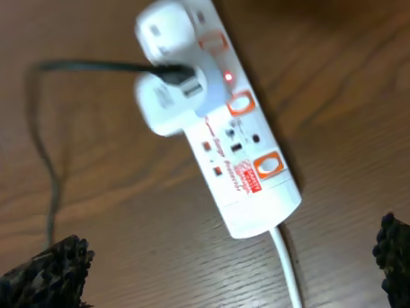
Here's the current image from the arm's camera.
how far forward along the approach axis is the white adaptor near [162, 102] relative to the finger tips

13.5 cm from the fingertips.

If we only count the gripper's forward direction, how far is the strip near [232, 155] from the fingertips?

Approx. 14.1 cm.

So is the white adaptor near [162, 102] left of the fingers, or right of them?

Left, that's it.

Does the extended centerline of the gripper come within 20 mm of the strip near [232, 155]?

no

